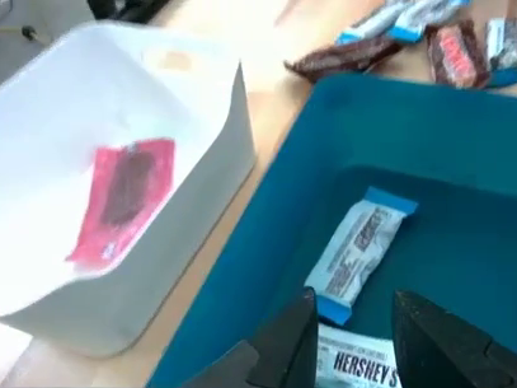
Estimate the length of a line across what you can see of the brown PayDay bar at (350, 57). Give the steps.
True size ≈ 9.5 cm
Edge pixels: (290, 70), (400, 47)
Size in the image = √((400 − 290)² + (70 − 47)²) = 112 px
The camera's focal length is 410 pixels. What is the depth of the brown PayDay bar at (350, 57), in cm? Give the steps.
Distance from the camera = focal length × true size ÷ size in the image = 410 × 9.5 ÷ 112 = 34.8 cm
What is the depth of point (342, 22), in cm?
40.1
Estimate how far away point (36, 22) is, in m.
2.37
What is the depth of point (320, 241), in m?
0.26
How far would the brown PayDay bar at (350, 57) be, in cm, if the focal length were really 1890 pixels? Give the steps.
Distance from the camera = focal length × true size ÷ size in the image = 1890 × 9.5 ÷ 112 = 160.3 cm
